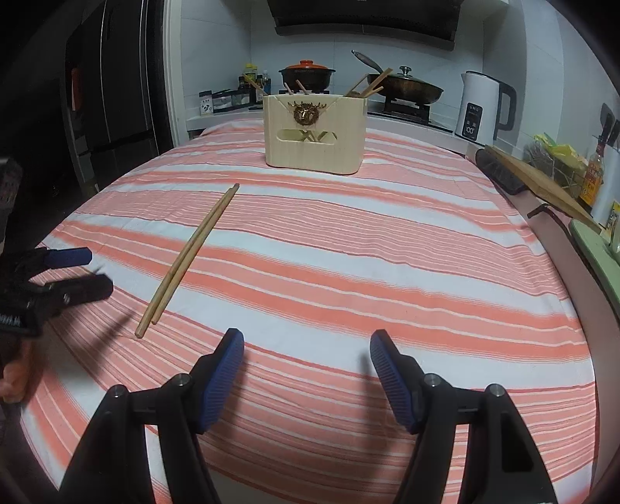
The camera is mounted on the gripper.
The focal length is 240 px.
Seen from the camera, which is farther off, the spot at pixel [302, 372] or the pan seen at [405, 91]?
pan seen at [405, 91]
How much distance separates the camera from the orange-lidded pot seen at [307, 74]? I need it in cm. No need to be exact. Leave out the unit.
73
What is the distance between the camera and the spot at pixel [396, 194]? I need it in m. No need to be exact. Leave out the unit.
0.30
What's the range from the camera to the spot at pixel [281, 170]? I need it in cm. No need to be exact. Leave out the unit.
37
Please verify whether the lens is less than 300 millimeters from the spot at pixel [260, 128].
no
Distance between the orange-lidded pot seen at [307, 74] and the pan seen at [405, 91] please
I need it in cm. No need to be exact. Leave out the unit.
39
